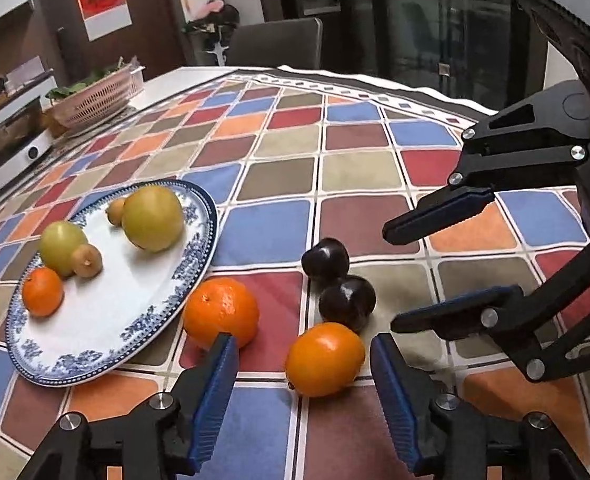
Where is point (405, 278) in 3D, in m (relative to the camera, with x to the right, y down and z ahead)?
(0.065, 0.023, 0.183)

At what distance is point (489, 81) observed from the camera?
3.274 ft

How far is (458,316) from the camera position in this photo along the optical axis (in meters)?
0.115

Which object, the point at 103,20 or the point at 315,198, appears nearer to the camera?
the point at 315,198

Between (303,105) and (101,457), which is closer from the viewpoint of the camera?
(101,457)

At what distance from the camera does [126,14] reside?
1.636 m

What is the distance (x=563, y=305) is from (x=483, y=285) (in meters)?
0.090

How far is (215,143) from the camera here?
0.379m

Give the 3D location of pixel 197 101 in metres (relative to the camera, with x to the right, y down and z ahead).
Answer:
(-0.188, -0.268, 0.566)

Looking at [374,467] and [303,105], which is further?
[303,105]

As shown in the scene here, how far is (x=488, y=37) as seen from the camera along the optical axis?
2.901 feet

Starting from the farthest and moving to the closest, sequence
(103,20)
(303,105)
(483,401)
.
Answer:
(103,20), (303,105), (483,401)

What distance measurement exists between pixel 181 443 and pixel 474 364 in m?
0.138

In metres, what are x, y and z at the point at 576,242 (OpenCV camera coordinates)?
(0.213, -0.002, 0.177)

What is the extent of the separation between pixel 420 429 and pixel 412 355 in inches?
3.41

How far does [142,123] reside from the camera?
1.774 ft

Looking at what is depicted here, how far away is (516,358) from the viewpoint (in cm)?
9.0

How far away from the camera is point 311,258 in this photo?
17.9 centimetres

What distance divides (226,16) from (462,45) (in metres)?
1.488

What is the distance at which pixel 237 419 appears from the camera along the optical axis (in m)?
0.137

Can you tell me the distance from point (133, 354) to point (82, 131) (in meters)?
0.712

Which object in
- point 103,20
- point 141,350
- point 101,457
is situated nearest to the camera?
point 101,457

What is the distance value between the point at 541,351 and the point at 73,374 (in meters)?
0.233
